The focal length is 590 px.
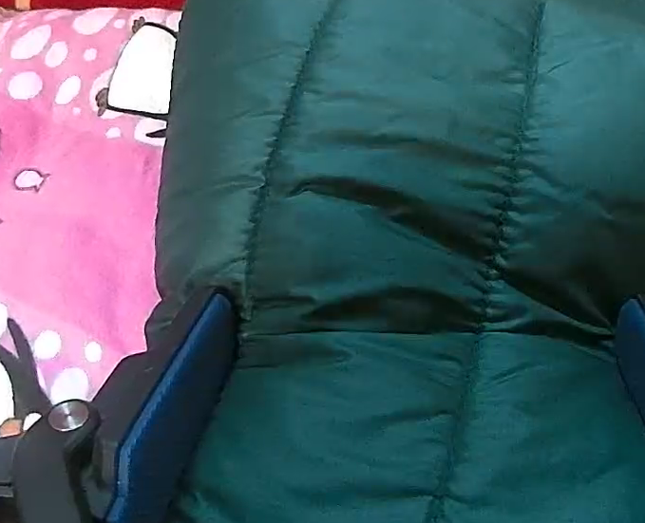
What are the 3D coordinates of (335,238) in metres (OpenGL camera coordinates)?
(0.002, 0.004, -0.111)

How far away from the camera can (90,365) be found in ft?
0.447

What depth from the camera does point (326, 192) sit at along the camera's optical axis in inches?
4.45

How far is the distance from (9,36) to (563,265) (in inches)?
8.85

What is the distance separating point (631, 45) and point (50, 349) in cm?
16.1

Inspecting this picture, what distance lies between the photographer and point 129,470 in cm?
7.6

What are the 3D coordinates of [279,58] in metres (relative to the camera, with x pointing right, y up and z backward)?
(-0.010, 0.045, -0.125)

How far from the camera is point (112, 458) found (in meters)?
0.076

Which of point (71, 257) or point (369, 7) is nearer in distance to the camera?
point (369, 7)

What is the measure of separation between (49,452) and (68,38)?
7.10 inches

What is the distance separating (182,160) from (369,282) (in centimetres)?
5.1

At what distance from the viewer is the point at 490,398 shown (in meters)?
0.100

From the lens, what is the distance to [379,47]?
120 millimetres

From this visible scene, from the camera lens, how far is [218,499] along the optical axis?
0.309 ft

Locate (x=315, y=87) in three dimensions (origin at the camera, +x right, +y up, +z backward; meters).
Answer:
(-0.002, 0.036, -0.119)

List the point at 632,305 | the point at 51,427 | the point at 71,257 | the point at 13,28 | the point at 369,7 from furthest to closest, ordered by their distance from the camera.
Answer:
1. the point at 13,28
2. the point at 71,257
3. the point at 369,7
4. the point at 632,305
5. the point at 51,427

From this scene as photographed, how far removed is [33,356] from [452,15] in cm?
13.1

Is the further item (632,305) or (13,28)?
(13,28)

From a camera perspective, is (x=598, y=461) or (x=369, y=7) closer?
(x=598, y=461)

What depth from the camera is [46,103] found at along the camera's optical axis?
0.622 feet

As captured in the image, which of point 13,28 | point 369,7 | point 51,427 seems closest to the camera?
point 51,427

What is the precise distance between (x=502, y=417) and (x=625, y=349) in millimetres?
28

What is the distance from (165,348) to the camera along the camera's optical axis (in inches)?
3.85
